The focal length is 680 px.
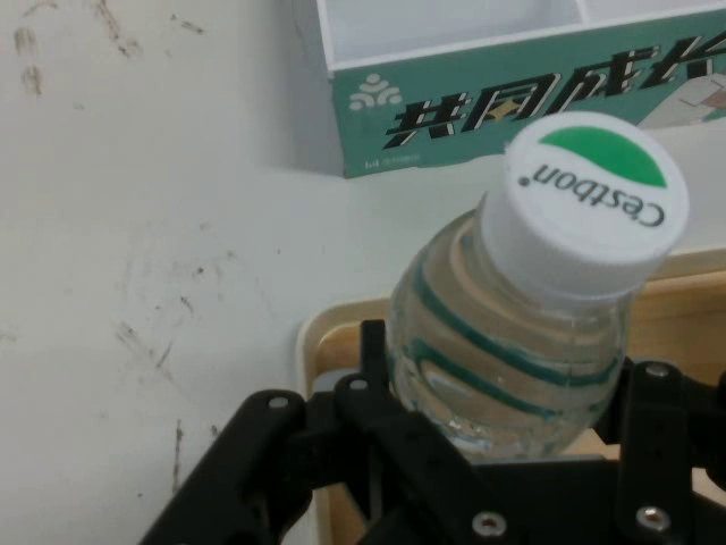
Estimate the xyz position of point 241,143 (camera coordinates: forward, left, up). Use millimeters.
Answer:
(374, 67, 70)

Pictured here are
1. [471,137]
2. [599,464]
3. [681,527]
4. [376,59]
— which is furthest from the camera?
[471,137]

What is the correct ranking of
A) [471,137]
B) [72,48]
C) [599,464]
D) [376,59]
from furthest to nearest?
1. [72,48]
2. [471,137]
3. [376,59]
4. [599,464]

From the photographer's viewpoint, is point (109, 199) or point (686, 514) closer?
point (686, 514)

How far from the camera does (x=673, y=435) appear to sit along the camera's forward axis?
0.381ft

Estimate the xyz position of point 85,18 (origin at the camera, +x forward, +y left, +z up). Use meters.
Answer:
(0.418, 0.168, 0.153)

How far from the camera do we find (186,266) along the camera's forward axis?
34.6cm

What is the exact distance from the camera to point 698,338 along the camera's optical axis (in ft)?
1.040

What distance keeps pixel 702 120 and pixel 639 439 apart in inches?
11.67

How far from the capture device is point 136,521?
0.974 feet

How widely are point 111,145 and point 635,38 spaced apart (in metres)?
0.269

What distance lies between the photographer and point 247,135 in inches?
14.79

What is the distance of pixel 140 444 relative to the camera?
0.311 meters

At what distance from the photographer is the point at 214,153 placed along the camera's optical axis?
372mm

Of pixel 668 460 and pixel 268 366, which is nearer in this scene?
pixel 668 460

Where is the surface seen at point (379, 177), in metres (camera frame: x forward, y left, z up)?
(0.359, -0.008, 0.049)

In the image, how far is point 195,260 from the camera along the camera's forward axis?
347 mm

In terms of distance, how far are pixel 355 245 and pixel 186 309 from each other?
0.291 feet

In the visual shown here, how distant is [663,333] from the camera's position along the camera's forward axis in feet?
1.046

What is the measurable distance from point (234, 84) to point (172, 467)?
211mm

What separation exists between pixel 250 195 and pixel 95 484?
0.511 feet

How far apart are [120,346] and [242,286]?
6.4cm

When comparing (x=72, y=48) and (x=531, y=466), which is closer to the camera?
(x=531, y=466)
